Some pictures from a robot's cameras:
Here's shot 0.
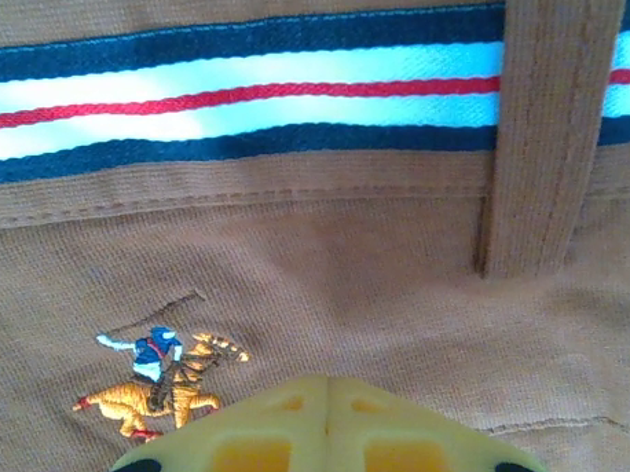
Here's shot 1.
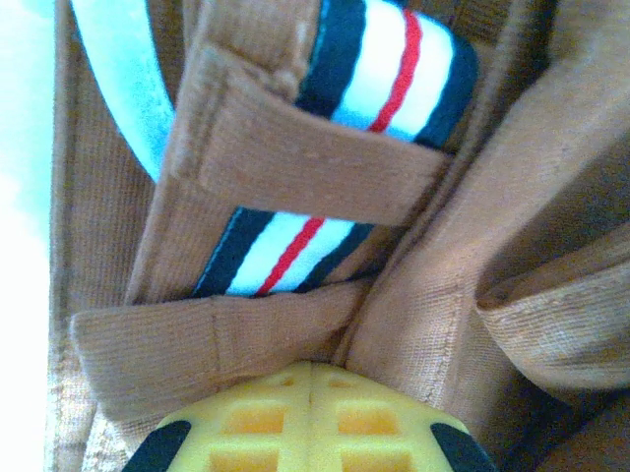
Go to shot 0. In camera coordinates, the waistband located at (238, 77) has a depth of 3 inches.
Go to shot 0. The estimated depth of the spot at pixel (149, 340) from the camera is 4 inches.
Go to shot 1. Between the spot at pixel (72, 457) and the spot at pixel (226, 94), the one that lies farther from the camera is the spot at pixel (72, 457).
